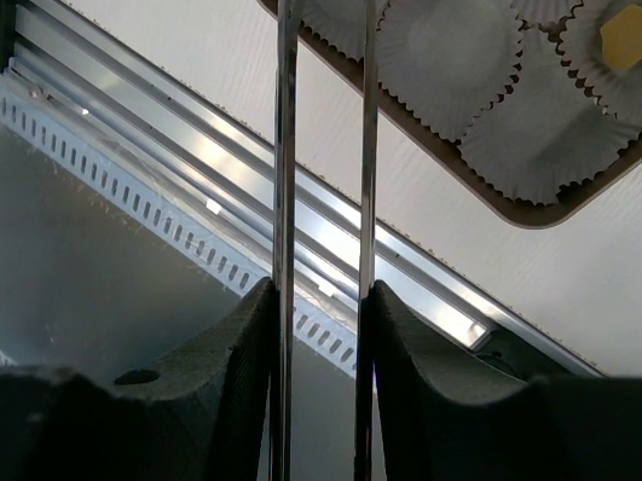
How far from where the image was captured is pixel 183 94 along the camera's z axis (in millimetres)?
323

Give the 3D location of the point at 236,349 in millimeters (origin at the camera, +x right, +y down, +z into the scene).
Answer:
(-16, 20, 88)

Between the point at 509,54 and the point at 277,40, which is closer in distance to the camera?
the point at 509,54

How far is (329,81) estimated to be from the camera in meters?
0.28

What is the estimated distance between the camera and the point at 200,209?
363 mm

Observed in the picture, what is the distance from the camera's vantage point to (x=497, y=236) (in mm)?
278

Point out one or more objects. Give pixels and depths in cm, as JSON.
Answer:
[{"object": "metal rail", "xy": [306, 230], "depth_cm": 33.1}]

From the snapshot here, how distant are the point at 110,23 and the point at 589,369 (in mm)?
387

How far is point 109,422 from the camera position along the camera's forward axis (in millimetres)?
41

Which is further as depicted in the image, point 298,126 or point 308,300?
point 308,300

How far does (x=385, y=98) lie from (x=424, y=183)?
0.07 metres

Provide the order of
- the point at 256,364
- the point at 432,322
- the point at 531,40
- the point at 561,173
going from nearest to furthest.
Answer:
the point at 256,364, the point at 531,40, the point at 561,173, the point at 432,322

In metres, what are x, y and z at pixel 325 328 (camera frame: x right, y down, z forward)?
(0.004, 0.067, 0.365)

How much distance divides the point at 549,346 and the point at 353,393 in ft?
0.52

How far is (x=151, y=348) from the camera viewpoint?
1.549 feet

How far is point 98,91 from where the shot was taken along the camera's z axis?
1.154 ft

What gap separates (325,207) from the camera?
317mm

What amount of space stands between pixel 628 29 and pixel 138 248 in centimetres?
37.4
